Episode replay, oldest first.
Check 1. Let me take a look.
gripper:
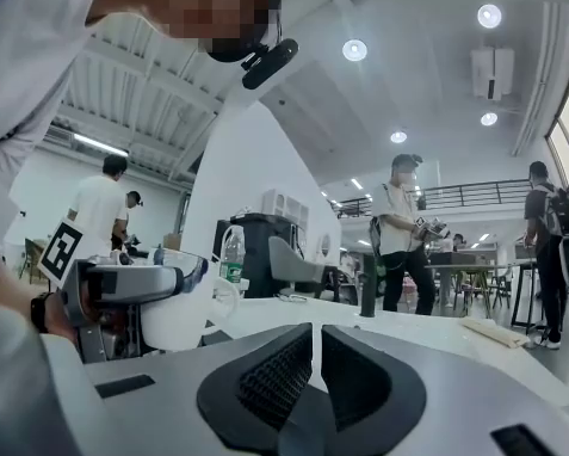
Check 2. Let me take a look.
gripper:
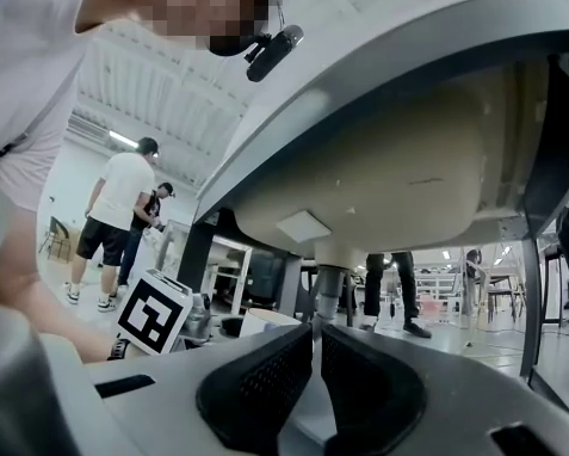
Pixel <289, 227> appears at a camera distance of 1 ft.
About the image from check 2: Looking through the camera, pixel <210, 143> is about 11 ft away.
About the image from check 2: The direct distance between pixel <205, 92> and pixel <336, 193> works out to 9 ft.
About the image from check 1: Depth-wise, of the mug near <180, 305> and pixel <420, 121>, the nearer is the mug near <180, 305>.
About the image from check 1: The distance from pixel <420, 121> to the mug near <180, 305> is 21 ft.
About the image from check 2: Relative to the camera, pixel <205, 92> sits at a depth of 7 ft.
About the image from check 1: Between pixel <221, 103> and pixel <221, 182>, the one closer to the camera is pixel <221, 182>.
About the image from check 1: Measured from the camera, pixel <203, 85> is 6 ft away.
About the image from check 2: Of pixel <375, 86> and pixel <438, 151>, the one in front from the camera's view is pixel <375, 86>.
